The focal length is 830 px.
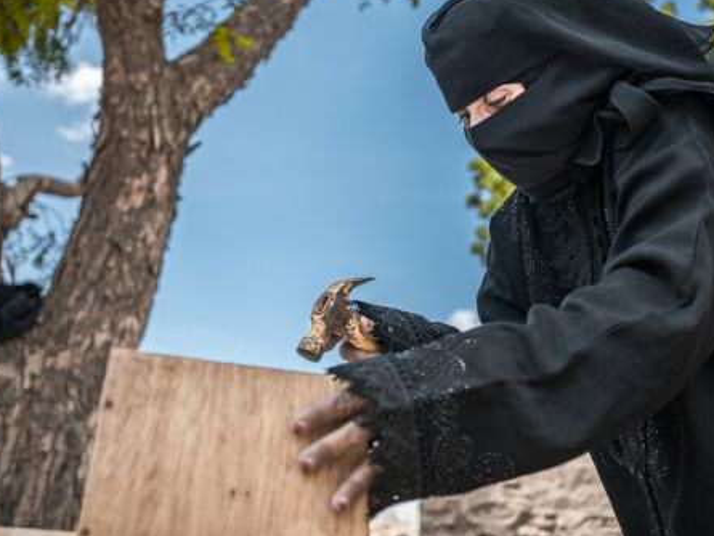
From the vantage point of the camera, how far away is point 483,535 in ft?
13.3

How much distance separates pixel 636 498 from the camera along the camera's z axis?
151cm

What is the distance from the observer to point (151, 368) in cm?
101

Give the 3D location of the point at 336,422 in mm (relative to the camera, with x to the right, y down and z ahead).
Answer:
(-24, 184, 999)

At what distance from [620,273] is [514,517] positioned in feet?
10.7

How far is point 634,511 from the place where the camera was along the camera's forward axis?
152 cm

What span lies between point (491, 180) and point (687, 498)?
10.5 m

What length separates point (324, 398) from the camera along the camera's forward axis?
100 cm

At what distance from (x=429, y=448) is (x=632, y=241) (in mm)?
442

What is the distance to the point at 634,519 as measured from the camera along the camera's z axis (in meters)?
1.53

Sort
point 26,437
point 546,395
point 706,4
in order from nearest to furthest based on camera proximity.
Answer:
point 546,395 → point 26,437 → point 706,4

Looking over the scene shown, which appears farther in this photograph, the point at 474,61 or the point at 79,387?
the point at 79,387

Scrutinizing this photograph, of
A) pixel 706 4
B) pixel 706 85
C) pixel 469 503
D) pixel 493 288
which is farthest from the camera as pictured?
pixel 706 4

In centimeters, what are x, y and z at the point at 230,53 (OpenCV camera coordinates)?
(-63, -108, 419)

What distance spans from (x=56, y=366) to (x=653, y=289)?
270cm

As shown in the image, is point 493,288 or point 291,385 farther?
point 493,288

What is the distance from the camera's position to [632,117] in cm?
122

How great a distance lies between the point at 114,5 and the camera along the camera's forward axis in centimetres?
399

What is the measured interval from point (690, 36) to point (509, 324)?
30.7 inches

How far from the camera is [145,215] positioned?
362cm

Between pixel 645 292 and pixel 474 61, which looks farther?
pixel 474 61

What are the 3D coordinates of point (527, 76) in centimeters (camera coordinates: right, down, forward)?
(29, -32, 137)

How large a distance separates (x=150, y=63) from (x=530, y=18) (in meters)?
2.94
